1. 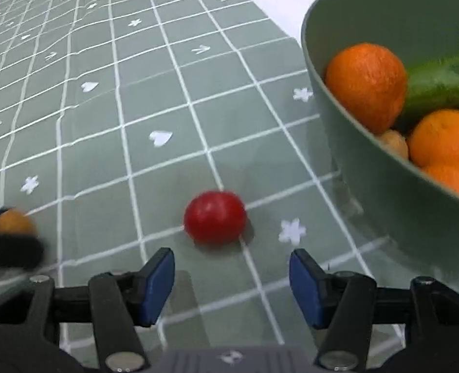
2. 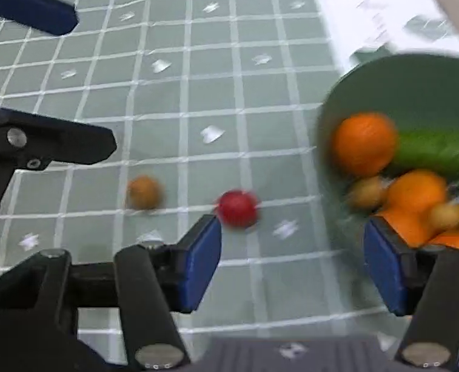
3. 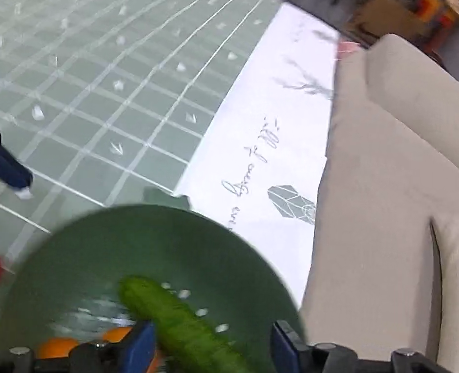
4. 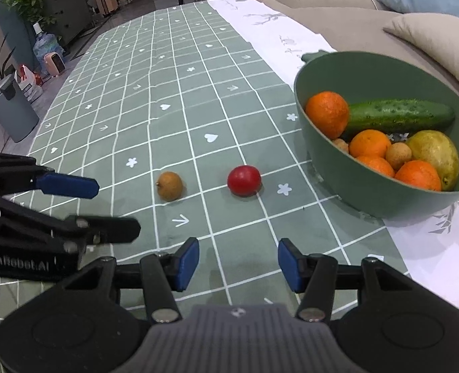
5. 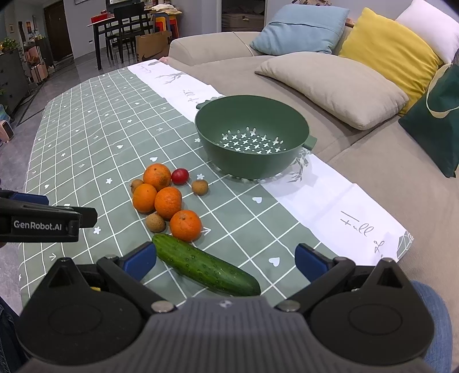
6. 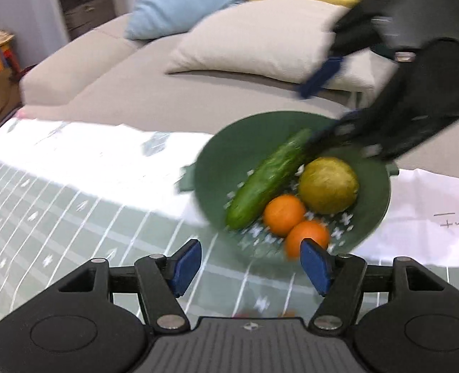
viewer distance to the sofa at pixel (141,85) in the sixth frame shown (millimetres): 577
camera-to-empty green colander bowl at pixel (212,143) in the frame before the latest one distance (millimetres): 305
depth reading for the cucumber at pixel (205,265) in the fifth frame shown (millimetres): 236
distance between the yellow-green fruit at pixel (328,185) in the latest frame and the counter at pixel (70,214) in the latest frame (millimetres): 354
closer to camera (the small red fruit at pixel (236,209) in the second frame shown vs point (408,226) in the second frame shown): point (408,226) in the second frame shown
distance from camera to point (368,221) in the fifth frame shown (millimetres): 299
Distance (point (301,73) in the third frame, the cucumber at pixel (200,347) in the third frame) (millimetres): 528
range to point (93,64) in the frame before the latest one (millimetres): 2628
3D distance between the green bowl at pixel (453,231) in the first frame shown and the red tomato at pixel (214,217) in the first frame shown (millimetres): 102
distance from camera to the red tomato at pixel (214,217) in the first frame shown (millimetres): 167
